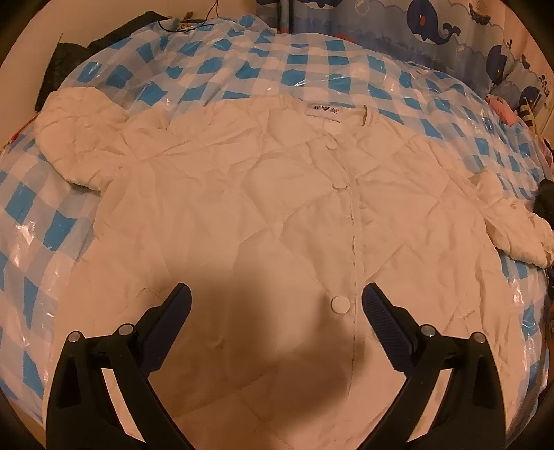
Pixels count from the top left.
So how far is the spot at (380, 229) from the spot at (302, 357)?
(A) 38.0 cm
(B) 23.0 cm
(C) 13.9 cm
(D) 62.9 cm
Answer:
C
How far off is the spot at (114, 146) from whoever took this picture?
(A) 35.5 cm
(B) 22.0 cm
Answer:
B
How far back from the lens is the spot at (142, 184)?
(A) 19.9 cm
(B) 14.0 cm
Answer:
A
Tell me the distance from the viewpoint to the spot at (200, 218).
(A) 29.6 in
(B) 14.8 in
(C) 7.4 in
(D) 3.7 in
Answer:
C
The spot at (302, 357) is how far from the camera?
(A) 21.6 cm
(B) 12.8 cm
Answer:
B
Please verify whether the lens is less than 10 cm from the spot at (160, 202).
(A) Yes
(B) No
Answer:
B
